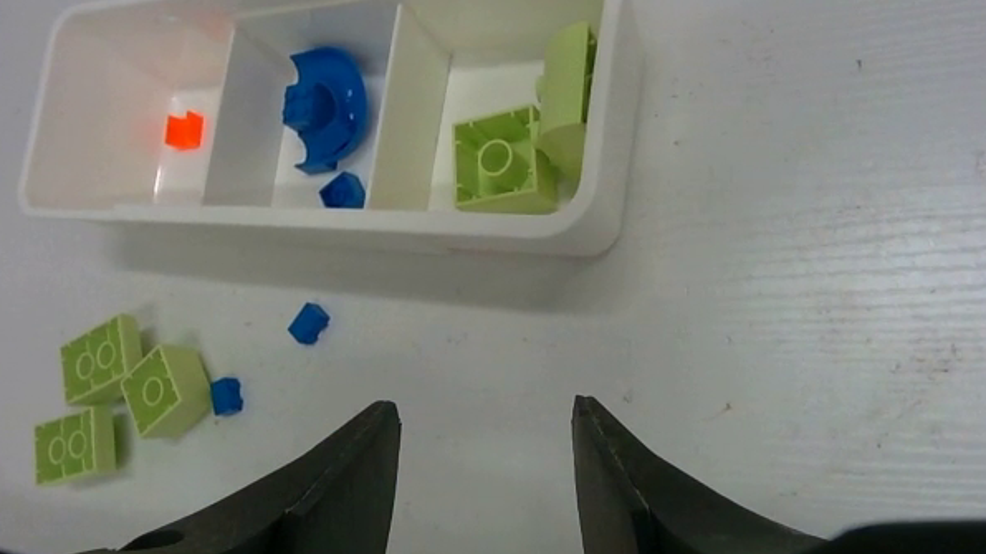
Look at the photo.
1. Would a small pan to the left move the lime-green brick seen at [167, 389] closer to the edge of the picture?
No.
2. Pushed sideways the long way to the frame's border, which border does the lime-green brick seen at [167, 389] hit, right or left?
Right.
